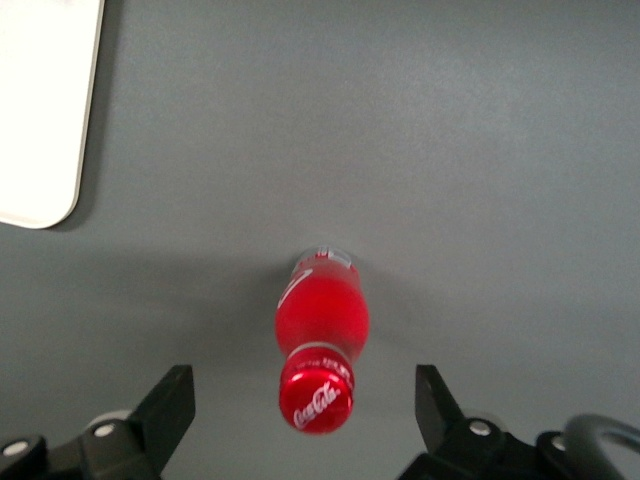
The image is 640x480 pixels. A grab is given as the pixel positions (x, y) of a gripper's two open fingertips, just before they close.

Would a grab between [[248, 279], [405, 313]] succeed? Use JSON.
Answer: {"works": false, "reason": "slips"}

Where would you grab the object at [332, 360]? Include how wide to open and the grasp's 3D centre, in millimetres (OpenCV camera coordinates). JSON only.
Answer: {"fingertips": [[260, 360], [375, 363]], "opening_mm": 48, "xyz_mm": [-3, 50, 158]}

